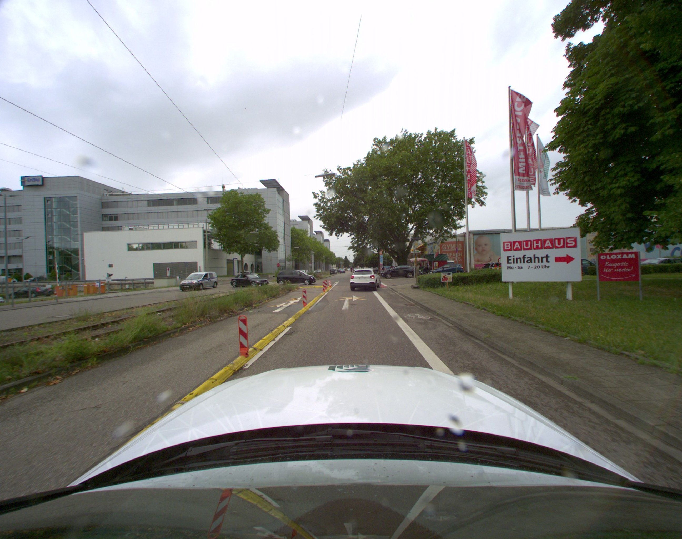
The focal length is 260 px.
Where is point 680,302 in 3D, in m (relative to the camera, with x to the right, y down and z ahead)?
(10.55, 1.06, 8.06)

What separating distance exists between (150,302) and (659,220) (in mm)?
21569

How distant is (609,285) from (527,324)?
34.4ft

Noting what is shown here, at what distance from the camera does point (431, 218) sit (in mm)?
36475

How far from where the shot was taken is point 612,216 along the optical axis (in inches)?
419

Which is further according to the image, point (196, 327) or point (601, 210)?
point (601, 210)

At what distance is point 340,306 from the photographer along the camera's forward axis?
10.6 metres

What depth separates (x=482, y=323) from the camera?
21.2 ft

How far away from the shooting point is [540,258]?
10028 millimetres

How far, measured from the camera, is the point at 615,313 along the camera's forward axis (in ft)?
21.1

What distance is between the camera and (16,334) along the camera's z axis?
7.93 metres

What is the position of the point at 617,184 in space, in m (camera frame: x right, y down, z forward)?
(10.56, -3.22, 9.93)

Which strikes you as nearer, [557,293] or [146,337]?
[146,337]

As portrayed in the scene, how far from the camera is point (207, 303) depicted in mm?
8737

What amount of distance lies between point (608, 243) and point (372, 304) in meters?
11.6

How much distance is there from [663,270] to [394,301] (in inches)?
1049

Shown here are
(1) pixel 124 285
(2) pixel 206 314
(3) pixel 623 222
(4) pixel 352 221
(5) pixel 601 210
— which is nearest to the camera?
(2) pixel 206 314

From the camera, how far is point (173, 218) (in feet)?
244

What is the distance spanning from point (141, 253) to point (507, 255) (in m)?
60.1

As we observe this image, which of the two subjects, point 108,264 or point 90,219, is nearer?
point 108,264

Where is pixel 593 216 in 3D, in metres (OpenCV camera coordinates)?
(12.45, -2.54, 12.81)

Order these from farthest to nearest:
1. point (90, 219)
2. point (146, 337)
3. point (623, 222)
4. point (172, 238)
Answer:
1. point (90, 219)
2. point (172, 238)
3. point (623, 222)
4. point (146, 337)

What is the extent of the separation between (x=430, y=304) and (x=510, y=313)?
10.7 ft
